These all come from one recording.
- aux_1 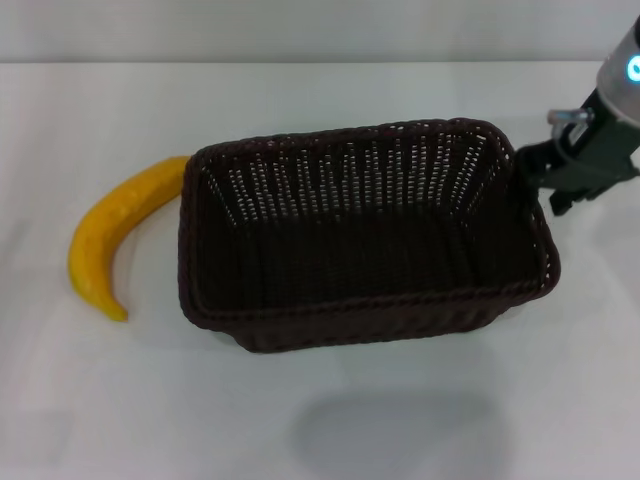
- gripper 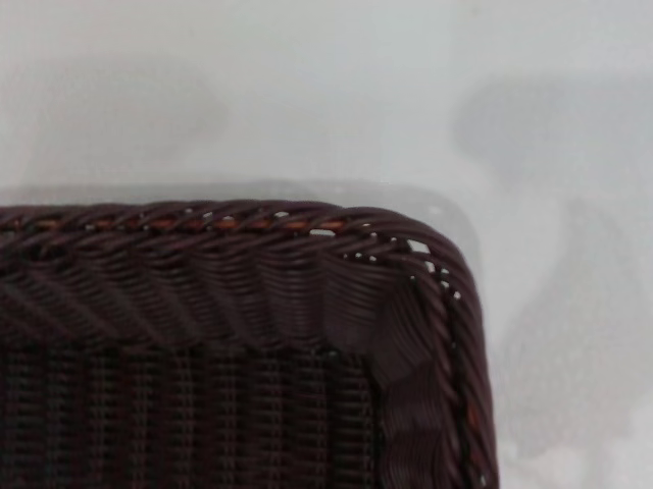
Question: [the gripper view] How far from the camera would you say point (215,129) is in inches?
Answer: 12.4

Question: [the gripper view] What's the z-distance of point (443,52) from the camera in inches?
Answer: 12.3

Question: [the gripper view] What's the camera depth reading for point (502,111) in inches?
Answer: 11.9

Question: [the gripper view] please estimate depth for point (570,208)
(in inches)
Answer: 11.5

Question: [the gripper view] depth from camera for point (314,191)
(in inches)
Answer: 12.0

